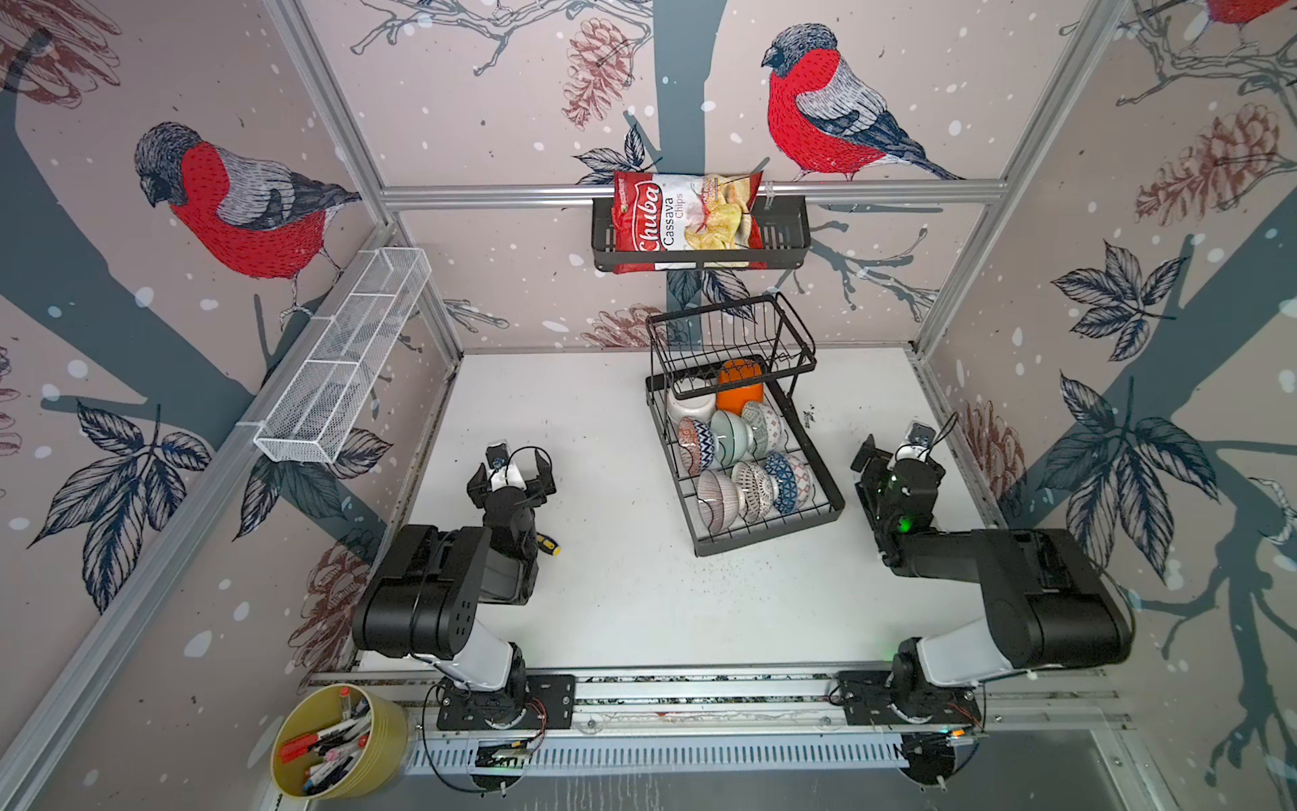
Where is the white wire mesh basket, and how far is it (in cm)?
(315, 414), 71.7 cm
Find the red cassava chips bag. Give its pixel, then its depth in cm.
(652, 213), 89.6 cm
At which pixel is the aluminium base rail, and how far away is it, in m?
(726, 719), 0.735 m
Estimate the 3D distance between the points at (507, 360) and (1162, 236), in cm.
121.1
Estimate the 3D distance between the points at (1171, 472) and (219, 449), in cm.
123.5
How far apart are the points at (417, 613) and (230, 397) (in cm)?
45.7
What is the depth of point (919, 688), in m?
0.654
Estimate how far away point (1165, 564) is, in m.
0.669
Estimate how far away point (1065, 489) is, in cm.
83.5
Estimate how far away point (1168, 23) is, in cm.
65.1
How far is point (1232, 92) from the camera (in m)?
0.569
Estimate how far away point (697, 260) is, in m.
0.907
